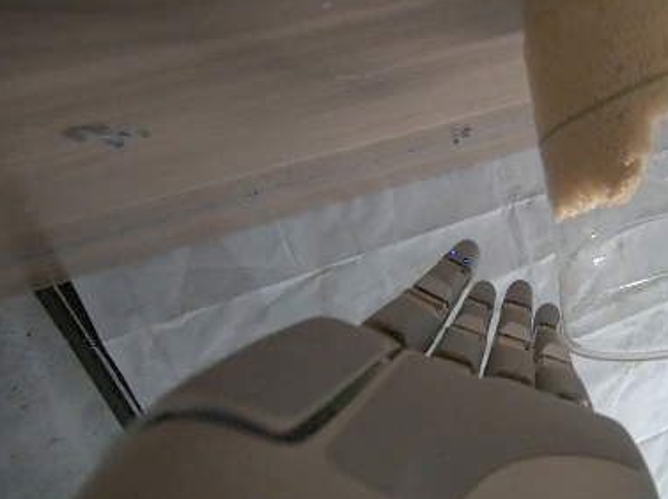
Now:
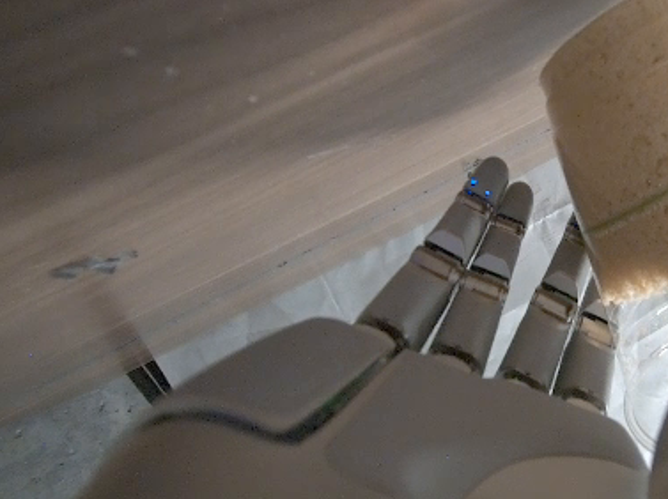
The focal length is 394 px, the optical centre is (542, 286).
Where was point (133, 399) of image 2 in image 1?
[35, 322]
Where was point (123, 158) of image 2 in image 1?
[199, 29]
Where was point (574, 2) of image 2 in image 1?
out of view
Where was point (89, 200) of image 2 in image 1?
[147, 63]
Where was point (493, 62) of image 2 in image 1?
[514, 30]
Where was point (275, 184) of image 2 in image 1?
[295, 97]
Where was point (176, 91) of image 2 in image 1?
out of view
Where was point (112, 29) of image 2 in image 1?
out of view
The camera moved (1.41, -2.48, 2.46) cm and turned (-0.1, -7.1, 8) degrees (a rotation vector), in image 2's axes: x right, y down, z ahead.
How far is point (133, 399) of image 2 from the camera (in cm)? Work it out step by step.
Same point in image 1: (35, 322)
Lens distortion: small, but non-square pixels can throw off triangulation
Depth ≈ 61.0 cm
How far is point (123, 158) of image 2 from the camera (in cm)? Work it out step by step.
Same point in image 1: (199, 29)
Lens distortion: small, but non-square pixels can throw off triangulation
Depth ≈ 9.9 cm
